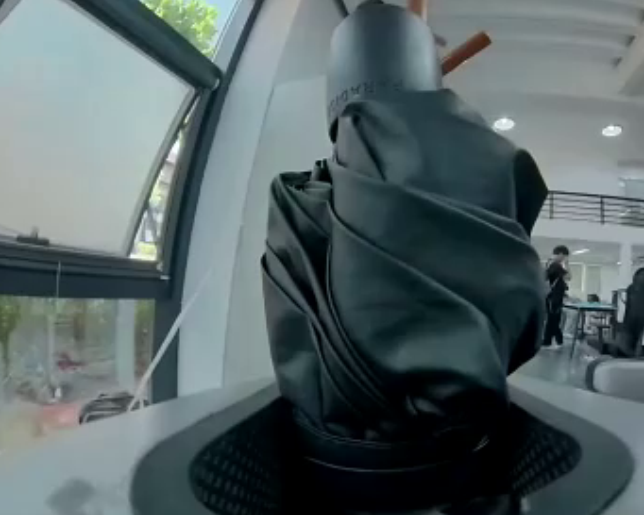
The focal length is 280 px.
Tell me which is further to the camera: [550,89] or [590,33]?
[550,89]

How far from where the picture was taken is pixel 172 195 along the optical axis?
1038 millimetres

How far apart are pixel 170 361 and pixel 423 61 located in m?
1.231

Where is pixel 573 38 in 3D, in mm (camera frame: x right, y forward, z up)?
(1601, 1112, 1472)

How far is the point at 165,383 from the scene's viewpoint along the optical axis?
40.39 inches

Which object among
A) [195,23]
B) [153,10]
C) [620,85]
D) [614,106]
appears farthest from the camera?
[614,106]

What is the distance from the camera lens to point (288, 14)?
100.9cm

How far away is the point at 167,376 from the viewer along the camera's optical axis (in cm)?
103.2

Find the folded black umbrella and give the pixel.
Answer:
[405,265]

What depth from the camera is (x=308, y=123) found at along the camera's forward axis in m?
0.886

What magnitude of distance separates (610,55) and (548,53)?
479mm

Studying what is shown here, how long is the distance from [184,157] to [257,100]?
35.4 centimetres

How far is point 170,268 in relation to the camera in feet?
3.394

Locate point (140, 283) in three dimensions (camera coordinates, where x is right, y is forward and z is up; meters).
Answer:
(-0.633, 0.950, -0.097)

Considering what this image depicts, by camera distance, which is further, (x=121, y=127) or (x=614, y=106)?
(x=614, y=106)

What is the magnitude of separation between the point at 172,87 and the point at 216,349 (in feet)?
3.289

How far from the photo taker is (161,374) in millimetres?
1023

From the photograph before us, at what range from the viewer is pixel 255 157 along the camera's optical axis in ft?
3.172
